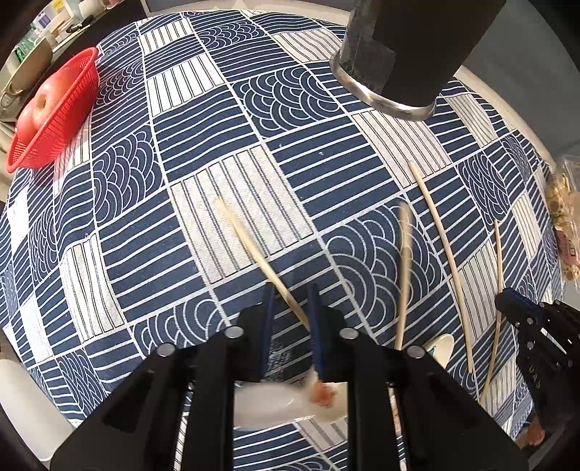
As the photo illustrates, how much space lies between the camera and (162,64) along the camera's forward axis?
0.567ft

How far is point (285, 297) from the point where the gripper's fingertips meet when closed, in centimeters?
0.4

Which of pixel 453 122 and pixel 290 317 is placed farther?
pixel 453 122

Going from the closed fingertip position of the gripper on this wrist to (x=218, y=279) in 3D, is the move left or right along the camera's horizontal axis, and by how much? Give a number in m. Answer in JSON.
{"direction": "left", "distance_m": 0.044}

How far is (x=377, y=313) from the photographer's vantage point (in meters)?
0.13

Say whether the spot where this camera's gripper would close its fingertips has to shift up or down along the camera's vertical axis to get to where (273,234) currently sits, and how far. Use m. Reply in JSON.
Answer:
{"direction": "up", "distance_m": 0.036}

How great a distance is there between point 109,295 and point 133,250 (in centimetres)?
4.3

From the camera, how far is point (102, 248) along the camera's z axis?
0.13 m

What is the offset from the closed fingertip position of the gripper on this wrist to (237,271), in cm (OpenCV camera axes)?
(-3.2, -1.3, 0.4)

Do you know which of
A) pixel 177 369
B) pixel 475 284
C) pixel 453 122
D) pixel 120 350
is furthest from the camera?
pixel 453 122

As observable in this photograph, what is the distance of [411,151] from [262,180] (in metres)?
0.13

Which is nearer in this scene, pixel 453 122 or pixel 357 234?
pixel 357 234

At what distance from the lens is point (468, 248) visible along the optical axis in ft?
0.48

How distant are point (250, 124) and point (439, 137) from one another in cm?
17.8

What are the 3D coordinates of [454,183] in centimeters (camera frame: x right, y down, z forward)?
(14.8, -4.7, 15.7)

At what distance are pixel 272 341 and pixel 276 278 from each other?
0.133 feet

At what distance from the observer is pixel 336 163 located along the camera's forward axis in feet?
0.50

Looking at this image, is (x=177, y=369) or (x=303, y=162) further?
(x=303, y=162)

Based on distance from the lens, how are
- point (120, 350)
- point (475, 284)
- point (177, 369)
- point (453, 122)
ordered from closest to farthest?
point (177, 369) < point (120, 350) < point (475, 284) < point (453, 122)

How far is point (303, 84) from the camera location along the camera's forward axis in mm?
168

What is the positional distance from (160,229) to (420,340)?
0.664ft

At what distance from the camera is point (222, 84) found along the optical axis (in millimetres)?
165

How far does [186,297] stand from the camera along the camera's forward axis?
0.13m

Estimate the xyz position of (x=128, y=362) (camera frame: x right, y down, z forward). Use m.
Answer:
(-0.121, 0.095, 0.115)

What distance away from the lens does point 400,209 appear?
5.82 inches

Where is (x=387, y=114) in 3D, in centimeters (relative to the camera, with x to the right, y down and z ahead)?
(8.9, -11.0, 16.6)

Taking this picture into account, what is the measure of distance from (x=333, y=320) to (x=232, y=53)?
0.865ft
